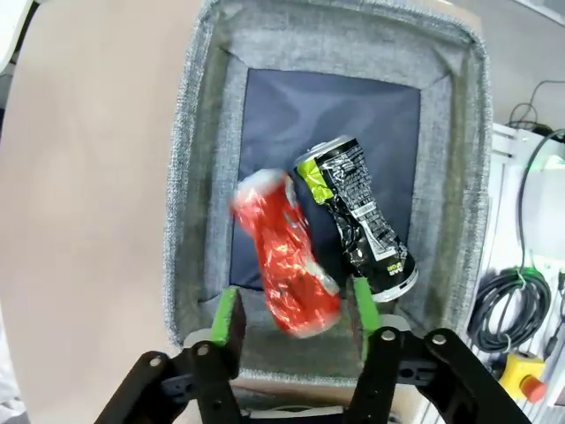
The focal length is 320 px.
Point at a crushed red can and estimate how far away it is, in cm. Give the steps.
Pixel: (301, 293)
Edges: (250, 176), (318, 333)
Apparent size = sqrt((318 - 250)^2 + (333 - 176)^2) = 171 px
Actual size: about 12.7 cm
Depth = focal length * actual size / apparent size = 320 * 12.7 / 171 = 23.8 cm
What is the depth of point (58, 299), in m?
0.315
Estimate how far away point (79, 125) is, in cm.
29.9
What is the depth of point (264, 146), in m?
0.282
